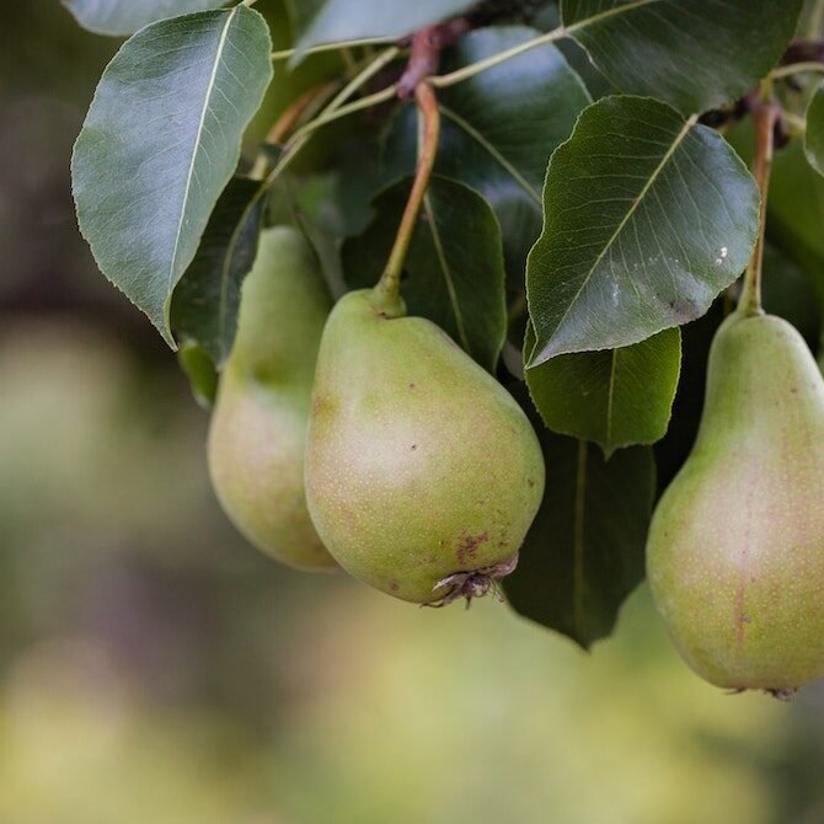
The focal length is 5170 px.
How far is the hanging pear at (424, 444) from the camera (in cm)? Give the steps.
Endpoints: (386, 286), (386, 594)
True size ≈ 6.9 cm
Size in the image = 594 - 286 = 308 px
Distance = focal length * true size / size in the image = 5170 * 6.9 / 308 = 115.8 cm
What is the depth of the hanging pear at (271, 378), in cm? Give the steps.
Endpoints: (275, 225), (286, 565)
True size ≈ 8.0 cm
Size in the image = sqrt((286 - 275)^2 + (565 - 225)^2) = 340 px
Distance = focal length * true size / size in the image = 5170 * 8.0 / 340 = 121.6 cm
